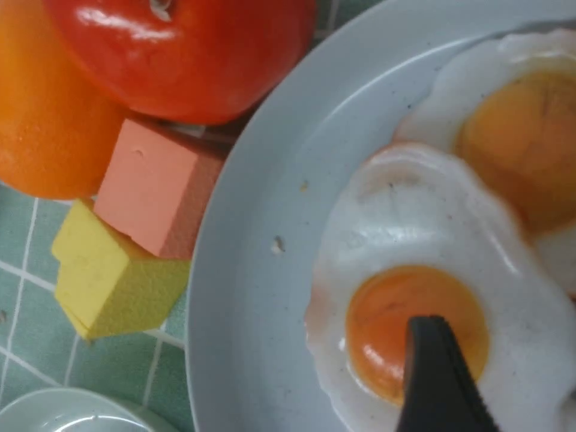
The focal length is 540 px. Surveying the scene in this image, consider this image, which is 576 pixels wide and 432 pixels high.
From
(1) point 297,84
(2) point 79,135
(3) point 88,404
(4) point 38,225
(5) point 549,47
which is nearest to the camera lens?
(5) point 549,47

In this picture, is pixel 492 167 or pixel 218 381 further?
pixel 218 381

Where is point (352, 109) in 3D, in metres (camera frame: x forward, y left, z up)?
(0.170, -0.020, 0.033)

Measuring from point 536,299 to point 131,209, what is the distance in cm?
12.7

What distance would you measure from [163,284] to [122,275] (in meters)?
0.022

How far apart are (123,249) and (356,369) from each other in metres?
0.087

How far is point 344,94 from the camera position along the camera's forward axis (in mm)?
170

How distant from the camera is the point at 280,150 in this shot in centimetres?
17.9

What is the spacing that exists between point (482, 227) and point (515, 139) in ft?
0.081

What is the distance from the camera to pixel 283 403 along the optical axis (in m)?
0.179

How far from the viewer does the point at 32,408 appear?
0.236 metres

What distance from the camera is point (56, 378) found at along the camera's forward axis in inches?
9.97

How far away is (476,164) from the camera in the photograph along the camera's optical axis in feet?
0.477

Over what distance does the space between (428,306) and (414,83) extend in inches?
2.56

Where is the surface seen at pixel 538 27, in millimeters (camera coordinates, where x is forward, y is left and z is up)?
(140, -65, 49)

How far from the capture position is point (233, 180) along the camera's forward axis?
179 mm

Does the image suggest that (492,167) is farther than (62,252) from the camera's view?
No

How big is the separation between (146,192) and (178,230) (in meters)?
0.017

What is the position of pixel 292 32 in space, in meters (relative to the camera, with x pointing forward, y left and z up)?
(0.160, -0.001, 0.054)

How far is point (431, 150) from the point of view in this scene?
14.9cm

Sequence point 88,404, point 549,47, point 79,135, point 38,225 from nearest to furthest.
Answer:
point 549,47 < point 79,135 < point 88,404 < point 38,225

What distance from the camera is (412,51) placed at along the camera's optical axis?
15.8cm

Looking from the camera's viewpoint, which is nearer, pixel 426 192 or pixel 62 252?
pixel 426 192
